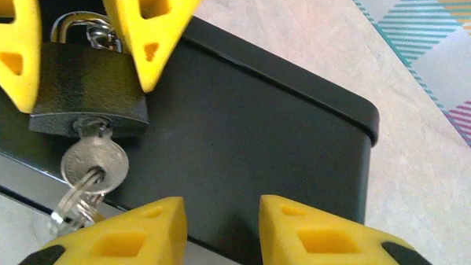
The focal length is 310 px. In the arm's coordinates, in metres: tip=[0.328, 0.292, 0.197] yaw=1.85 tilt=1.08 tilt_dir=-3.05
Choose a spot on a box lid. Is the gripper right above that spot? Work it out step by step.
Box lid: at (266, 143)
Where the gripper would land: (210, 220)
Gap right in the picture ≈ 0.021 m
Gap up in the picture ≈ 0.029 m
Picture right, in the arm's axes = (cos(yaw), sin(yaw)) = (cos(1.85), sin(1.85)) = (-0.276, 0.961)
Picture up, in the arm's axes = (-sin(yaw), cos(yaw)) = (-0.961, -0.276)
Move = gap right × picture right + gap up × picture up = 0.021 × (-0.276, 0.961) + 0.029 × (-0.961, -0.276) = (-0.034, 0.012) m
Goal = tip + move = (0.328, 0.292) + (-0.034, 0.012) = (0.294, 0.304) m
Length of the move = √((-0.034)² + 0.012²) = 0.036 m
Lined up (within 0.02 m)? 0.036 ≥ 0.02, so no
